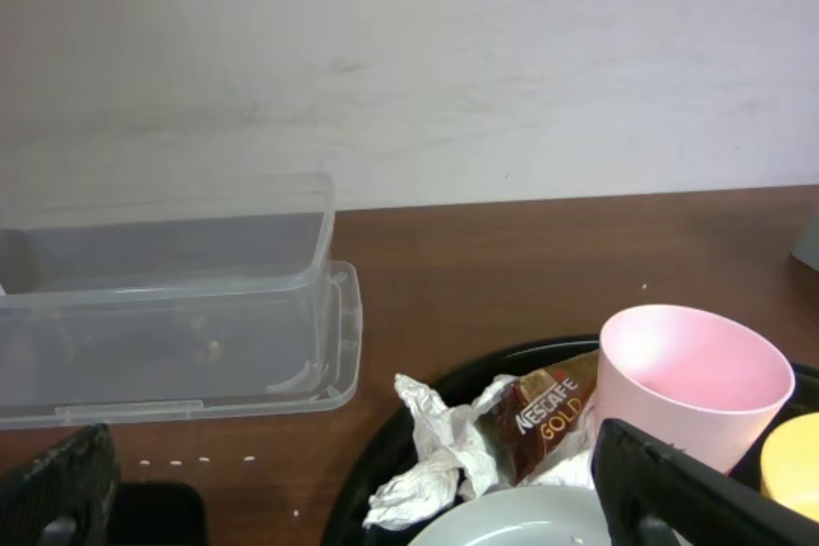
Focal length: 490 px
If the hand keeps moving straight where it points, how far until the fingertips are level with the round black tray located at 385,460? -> 13.4 cm
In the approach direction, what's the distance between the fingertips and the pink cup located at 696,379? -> 13.6 cm
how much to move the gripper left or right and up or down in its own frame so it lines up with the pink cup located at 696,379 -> 17.9 cm to the right, 9.1 cm down
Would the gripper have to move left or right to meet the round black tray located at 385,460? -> Right
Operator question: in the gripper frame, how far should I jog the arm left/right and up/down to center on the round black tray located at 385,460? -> 1.6 cm to the right, 14.6 cm down
